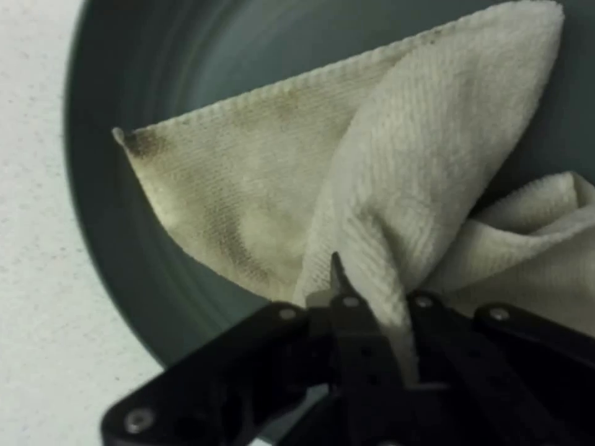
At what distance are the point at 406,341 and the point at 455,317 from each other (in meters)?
0.015

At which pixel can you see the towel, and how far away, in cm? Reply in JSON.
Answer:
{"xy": [260, 179], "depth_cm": 19.4}

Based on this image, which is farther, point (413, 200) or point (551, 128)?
point (551, 128)

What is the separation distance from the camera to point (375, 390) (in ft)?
0.284

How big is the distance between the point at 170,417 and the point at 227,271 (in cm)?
12.4

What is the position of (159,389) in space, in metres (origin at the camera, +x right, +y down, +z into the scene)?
(-0.028, 0.034, 0.091)

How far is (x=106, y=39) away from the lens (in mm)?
172

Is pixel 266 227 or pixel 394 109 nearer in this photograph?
pixel 394 109

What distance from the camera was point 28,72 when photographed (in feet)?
0.669

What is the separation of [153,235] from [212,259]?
3.0 cm

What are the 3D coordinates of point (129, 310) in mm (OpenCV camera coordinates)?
(-74, 39, 198)

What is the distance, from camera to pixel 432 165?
0.480ft

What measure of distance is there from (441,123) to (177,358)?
15.1cm

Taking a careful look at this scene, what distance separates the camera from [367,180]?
14.3 centimetres

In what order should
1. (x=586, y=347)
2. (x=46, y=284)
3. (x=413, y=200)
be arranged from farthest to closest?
(x=46, y=284) > (x=413, y=200) > (x=586, y=347)

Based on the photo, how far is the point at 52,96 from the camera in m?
0.206

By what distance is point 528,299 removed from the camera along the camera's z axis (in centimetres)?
17.0

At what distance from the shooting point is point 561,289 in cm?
17.3
